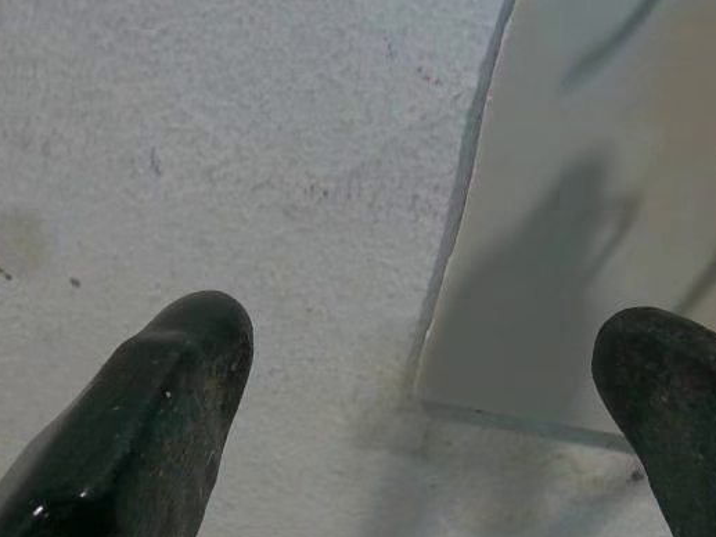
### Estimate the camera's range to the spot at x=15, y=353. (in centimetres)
The camera is 21.3 cm from the spot at x=15, y=353.

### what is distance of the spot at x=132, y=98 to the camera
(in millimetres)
Estimated at 178 mm.

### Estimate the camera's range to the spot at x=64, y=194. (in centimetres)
Maybe 19.0 cm.

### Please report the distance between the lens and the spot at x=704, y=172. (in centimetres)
Roughly 16.5 cm.

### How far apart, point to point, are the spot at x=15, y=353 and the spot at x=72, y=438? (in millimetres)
My estimate is 179 mm.

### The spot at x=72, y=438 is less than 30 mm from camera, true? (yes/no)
No

